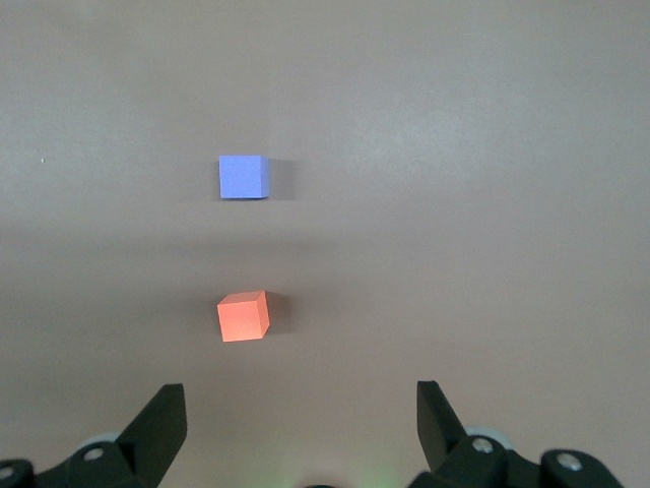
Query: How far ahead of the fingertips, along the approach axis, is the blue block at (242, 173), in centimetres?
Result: 41 centimetres
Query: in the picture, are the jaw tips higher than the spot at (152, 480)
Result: yes
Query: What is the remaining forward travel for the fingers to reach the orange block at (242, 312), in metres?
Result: 0.42 metres
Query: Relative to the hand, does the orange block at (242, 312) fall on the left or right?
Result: left
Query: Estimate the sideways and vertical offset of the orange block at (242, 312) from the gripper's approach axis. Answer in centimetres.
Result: 11 centimetres to the left and 9 centimetres down
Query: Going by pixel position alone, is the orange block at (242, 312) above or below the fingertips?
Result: above
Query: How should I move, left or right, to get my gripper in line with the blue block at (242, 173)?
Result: left
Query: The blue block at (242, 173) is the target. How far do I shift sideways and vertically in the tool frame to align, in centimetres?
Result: 11 centimetres to the left and 12 centimetres up
